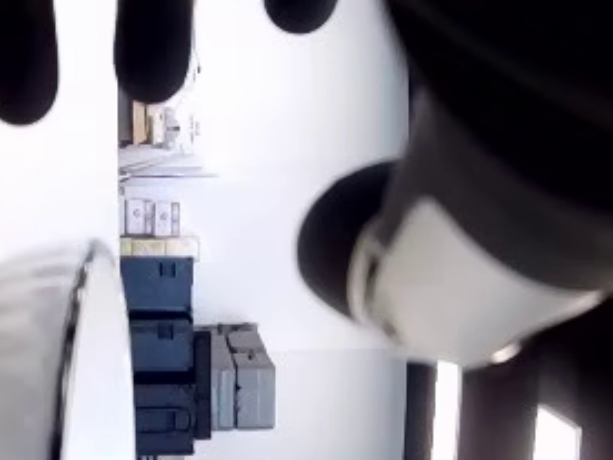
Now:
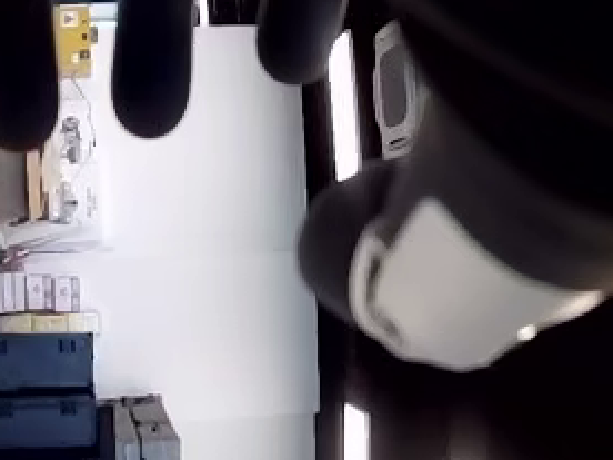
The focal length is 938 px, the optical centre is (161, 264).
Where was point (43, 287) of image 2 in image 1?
[143, 212]
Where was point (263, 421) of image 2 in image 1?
[357, 354]
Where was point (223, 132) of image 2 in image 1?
[327, 63]
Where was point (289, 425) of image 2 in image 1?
[383, 359]
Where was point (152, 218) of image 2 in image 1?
[254, 147]
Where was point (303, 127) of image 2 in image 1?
[407, 62]
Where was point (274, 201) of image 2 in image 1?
[376, 134]
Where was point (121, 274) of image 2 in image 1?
[222, 201]
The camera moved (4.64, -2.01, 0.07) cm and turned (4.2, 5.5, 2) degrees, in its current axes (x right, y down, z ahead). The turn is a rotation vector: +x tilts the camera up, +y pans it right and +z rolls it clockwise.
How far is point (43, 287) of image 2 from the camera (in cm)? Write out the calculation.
Same point in image 1: (143, 212)
Lens distortion: small
With the camera's turn undone = (143, 212) rotated by (-4.2, -5.5, -2) degrees = (52, 283)
Parallax in x = 52 − 43 = 9 px, too small to triangulate
Depth by eye ≈ 448.5 cm
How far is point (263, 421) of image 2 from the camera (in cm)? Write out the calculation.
Same point in image 1: (357, 354)
Lens distortion: small
With the camera's turn undone = (357, 354) rotated by (-4.2, -5.5, -2) degrees = (270, 417)
Parallax in x = 270 − 263 = 7 px, too small to triangulate
Depth by eye ≈ 458.1 cm
